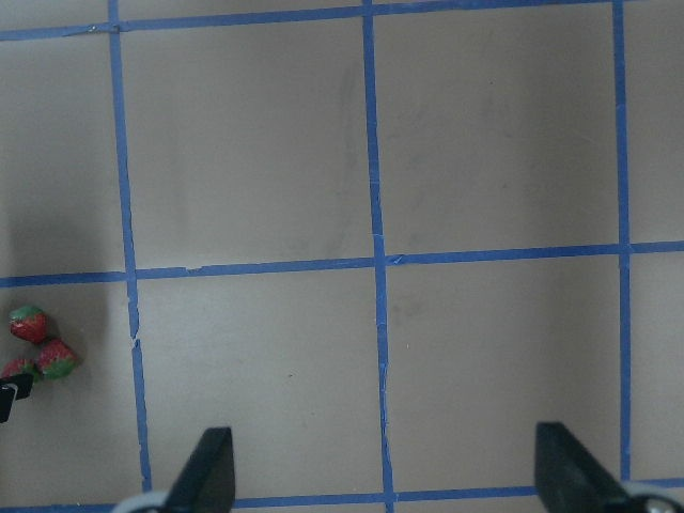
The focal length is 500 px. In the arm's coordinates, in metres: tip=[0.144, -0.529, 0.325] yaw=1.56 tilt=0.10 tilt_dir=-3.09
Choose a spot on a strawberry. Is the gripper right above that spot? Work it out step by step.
Strawberry: pixel (27, 320)
Going straight down, the gripper lands at: (362, 316)
Gap right in the image ≈ -0.314 m
Gap up in the image ≈ 0.007 m
Image right, in the arm's axes = (cos(yaw), sin(yaw)) = (cos(1.56), sin(1.56)) = (0.011, 1.000)
Image up, in the arm's axes = (-sin(yaw), cos(yaw)) = (-1.000, 0.011)
Move = gap right * image right + gap up * image up = -0.314 * (0.011, 1.000) + 0.007 * (-1.000, 0.011) = (-0.010, -0.314) m
Target = tip + move = (0.144, -0.529) + (-0.010, -0.314) = (0.134, -0.843) m
Distance to move = sqrt((-0.010)^2 + (-0.314)^2) = 0.314 m
Lined up (within 0.02 m)? 0.314 >= 0.02, so no
